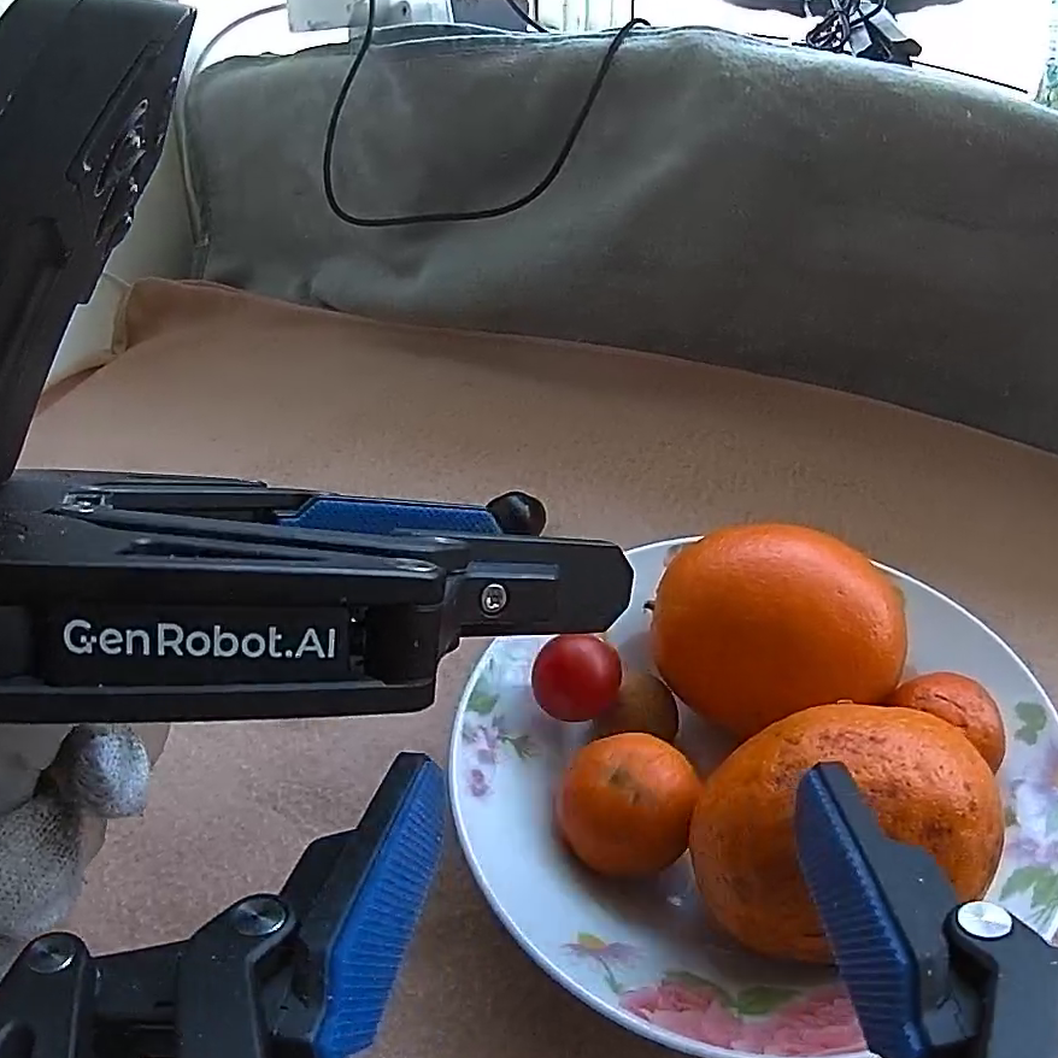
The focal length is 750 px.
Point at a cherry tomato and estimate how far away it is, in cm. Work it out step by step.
Position in the image: (579, 668)
Edge pixels: (532, 678), (621, 678)
Size in pixels = 621 − 532 = 89 px
Physical size ≈ 2.4 cm
Distance from the camera = focal length × physical size ÷ size in pixels = 750 × 2.4 ÷ 89 = 20.2 cm
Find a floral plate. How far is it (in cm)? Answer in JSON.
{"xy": [639, 951], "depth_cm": 16.0}
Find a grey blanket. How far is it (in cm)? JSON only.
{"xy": [973, 254], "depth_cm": 29.9}
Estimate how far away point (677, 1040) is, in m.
0.13
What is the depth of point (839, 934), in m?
0.09
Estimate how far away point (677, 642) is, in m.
0.21
